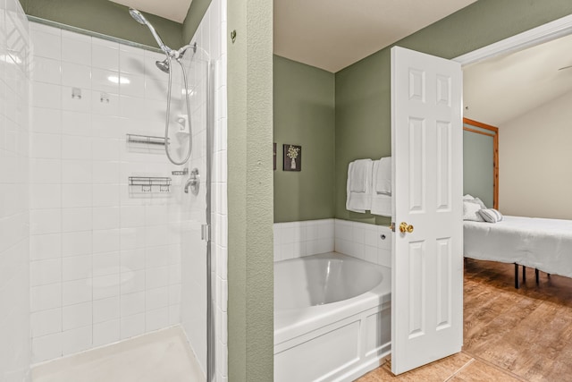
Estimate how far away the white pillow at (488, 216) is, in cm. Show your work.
Edges: (479, 215), (502, 215)
True size ~ 31.6 cm
Size in pixels = 502 - 479 = 23 px
Focal length ~ 280 px
Depth = focal length * true size / size in pixels = 280 * 31.6 / 23 = 384.7 cm
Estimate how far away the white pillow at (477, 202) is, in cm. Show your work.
Edges: (465, 199), (486, 208)
True size ~ 35.3 cm
Size in pixels = sqrt((486 - 465)**2 + (208 - 199)**2) = 23 px
Depth = focal length * true size / size in pixels = 280 * 35.3 / 23 = 429.7 cm
